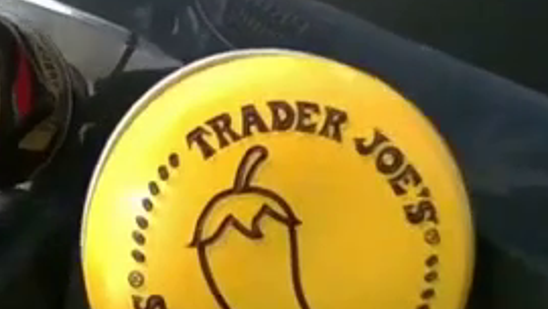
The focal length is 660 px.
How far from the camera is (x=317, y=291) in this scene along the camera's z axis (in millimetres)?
79

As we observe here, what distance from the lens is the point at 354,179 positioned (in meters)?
0.080

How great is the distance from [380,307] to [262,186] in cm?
2.0

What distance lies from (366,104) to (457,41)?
136mm

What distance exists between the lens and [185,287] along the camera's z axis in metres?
0.076

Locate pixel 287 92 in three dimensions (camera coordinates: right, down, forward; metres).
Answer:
(0.001, -0.007, 0.078)

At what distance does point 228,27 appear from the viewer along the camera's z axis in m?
0.190

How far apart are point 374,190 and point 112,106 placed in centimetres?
11.8

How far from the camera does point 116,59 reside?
0.598ft

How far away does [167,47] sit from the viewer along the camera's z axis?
186mm

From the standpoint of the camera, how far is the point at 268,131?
7.7 cm

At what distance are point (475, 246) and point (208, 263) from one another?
0.038 m

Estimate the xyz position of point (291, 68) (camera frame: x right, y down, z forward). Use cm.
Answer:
(0.2, -1.0, 7.9)

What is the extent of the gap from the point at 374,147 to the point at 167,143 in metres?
0.024

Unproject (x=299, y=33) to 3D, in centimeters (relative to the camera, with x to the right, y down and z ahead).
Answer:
(0.7, -3.6, 19.4)

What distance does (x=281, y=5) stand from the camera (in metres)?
0.193

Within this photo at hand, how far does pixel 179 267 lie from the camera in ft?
0.249

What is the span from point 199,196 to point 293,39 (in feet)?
0.410
